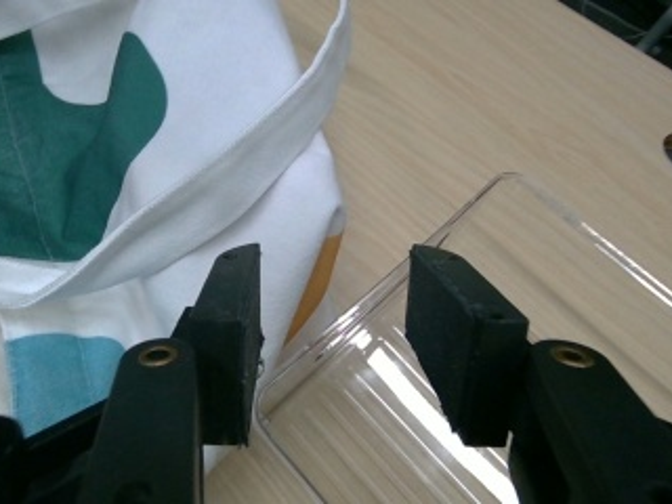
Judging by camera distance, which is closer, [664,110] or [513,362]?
[513,362]

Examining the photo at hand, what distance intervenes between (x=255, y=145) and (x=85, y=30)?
0.173 m

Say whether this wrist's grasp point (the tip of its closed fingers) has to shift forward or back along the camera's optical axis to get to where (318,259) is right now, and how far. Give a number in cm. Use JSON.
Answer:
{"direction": "forward", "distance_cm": 6.2}

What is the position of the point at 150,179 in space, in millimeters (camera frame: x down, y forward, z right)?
(-29, 176, -74)

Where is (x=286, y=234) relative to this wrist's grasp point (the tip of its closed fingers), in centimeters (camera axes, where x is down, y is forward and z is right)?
(-1.3, 5.6, -1.7)

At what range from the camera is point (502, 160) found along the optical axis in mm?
326

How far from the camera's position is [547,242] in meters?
0.298

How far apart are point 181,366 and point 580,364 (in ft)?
0.191

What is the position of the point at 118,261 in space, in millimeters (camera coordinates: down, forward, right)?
(4, 162, -80)

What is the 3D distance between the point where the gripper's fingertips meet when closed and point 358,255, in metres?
0.154

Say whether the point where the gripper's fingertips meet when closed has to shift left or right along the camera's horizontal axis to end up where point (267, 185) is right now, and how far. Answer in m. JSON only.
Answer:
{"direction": "left", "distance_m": 0.024}

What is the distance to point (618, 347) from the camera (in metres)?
0.271

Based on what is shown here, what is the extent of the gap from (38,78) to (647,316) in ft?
1.252

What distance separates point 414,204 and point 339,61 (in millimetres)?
114

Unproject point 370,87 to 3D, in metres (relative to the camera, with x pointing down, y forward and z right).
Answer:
(-0.121, 0.339, 0.025)

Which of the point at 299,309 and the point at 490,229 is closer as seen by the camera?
the point at 299,309

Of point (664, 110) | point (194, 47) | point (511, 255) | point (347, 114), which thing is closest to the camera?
point (194, 47)

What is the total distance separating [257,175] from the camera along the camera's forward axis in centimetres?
16.6

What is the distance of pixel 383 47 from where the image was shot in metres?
0.364

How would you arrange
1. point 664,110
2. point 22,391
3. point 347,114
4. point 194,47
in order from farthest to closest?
point 664,110
point 347,114
point 194,47
point 22,391

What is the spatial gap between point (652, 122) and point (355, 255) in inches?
10.94

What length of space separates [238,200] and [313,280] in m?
0.042

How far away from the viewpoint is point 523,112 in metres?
0.355

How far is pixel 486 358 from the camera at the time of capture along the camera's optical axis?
74 mm

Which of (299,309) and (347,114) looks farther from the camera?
(347,114)

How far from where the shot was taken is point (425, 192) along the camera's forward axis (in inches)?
11.77

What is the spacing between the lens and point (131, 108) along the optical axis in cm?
18.8
